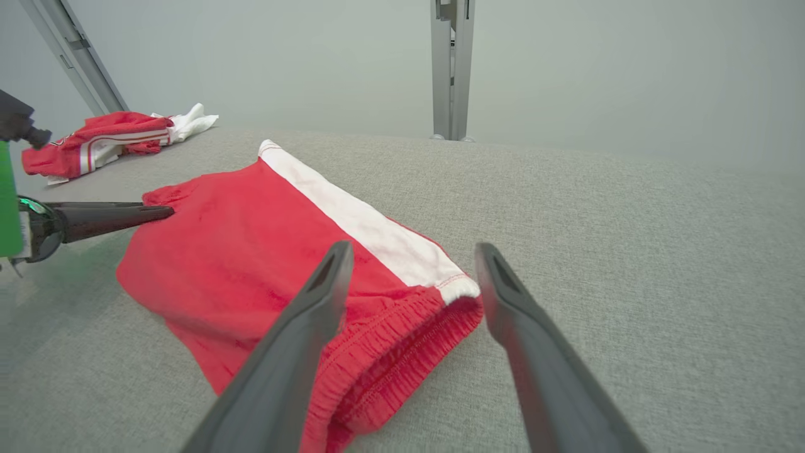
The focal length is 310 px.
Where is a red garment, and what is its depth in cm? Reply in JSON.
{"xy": [68, 158], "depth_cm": 40.7}
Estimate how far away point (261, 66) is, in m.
0.74
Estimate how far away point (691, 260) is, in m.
0.22
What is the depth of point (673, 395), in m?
0.16
